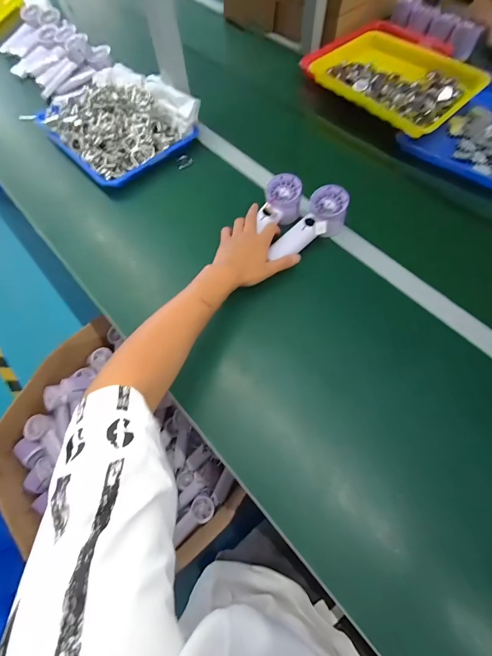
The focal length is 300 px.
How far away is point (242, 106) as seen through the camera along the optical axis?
872 millimetres

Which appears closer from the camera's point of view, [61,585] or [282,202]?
[61,585]

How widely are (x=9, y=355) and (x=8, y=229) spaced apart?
2.928 feet

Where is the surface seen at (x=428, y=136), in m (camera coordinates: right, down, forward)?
(0.397, -0.415, 0.646)

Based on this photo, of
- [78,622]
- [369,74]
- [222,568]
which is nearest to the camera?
[78,622]

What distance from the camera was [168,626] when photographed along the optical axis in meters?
0.152

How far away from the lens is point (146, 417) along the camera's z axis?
0.279 meters

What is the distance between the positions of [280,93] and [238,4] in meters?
0.302

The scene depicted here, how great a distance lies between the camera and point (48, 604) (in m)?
0.145

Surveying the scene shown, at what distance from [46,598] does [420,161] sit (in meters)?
0.865

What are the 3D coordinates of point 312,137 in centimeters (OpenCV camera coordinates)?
(19.6, -56.1, 88.3)

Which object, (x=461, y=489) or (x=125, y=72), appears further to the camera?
(x=125, y=72)

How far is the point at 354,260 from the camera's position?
53.0cm

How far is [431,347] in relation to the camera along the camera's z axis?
51.4 centimetres

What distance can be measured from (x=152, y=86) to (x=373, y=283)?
0.623 metres

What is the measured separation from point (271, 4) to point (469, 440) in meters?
1.165

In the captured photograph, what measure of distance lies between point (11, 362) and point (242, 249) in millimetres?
2363

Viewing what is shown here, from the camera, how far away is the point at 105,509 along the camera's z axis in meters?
0.193

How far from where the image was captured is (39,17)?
84.3 centimetres

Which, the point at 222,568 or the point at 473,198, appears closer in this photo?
the point at 222,568

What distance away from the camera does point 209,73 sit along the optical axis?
2.763ft

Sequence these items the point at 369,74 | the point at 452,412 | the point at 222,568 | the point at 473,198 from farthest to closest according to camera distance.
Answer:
the point at 369,74 → the point at 473,198 → the point at 452,412 → the point at 222,568

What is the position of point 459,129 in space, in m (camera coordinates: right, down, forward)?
(0.469, -0.434, 0.652)
